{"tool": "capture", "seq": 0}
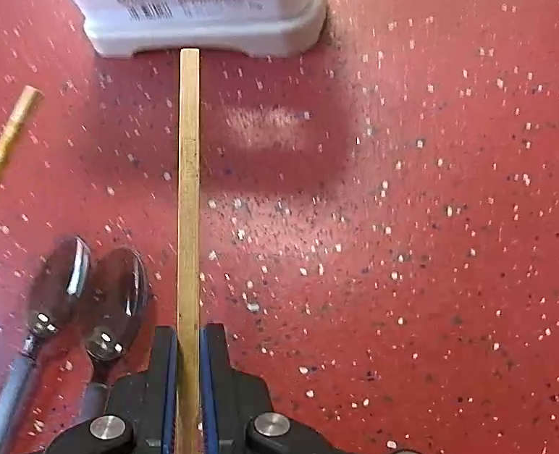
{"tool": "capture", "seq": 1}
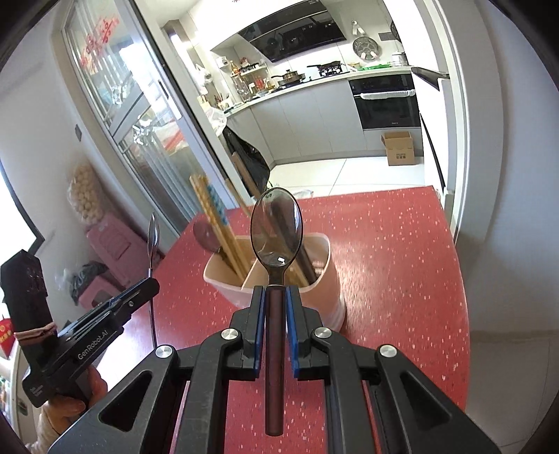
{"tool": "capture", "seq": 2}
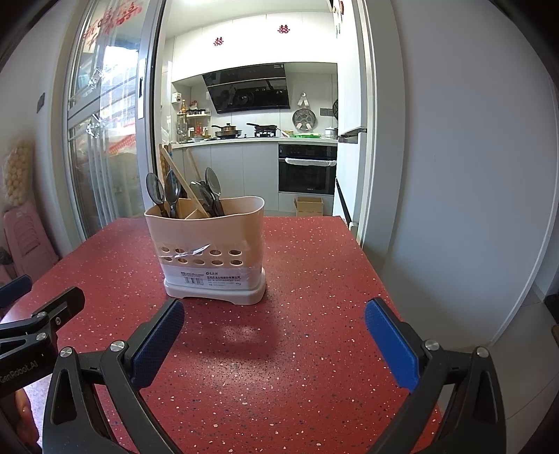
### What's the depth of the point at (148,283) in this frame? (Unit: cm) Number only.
32.3

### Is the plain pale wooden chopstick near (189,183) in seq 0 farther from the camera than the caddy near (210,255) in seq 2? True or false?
False

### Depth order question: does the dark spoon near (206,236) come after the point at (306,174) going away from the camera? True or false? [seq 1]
False

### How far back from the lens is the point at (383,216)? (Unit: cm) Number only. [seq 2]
43.8

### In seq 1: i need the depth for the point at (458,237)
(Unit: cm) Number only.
30.9

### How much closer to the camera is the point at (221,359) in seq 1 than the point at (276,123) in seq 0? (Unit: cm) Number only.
16.1

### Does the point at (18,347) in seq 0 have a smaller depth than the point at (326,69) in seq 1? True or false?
True

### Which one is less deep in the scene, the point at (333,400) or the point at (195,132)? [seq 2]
point at (333,400)

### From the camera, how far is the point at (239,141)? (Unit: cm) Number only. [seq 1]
94.7

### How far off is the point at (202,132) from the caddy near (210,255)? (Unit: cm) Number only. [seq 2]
250.8

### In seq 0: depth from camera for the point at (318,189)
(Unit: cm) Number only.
20.4

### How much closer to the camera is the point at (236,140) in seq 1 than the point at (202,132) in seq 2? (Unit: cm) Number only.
132.4

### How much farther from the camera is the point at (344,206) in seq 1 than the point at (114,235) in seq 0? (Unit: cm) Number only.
26.6

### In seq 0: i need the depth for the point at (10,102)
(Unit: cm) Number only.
26.8

